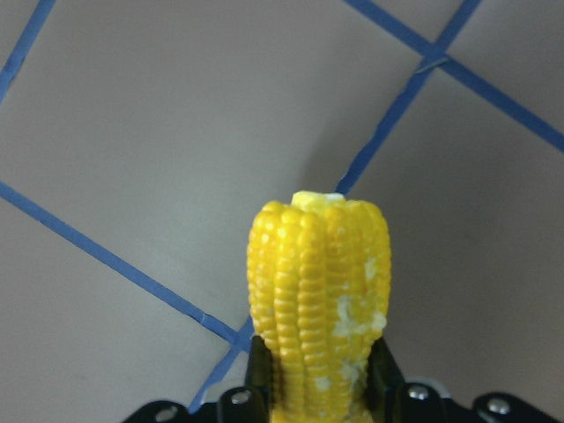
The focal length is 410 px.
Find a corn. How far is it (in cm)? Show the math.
Location: (318, 250)
Opposite edges: (250, 307), (387, 307)
Size in the image = 387 - 250 = 137 px
True size ≈ 5.3 cm
Distance from the camera = focal length × true size / size in the image = 410 × 5.3 / 137 = 15.9 cm
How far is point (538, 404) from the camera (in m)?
0.277
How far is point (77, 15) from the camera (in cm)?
24.0
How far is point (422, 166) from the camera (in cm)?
25.2
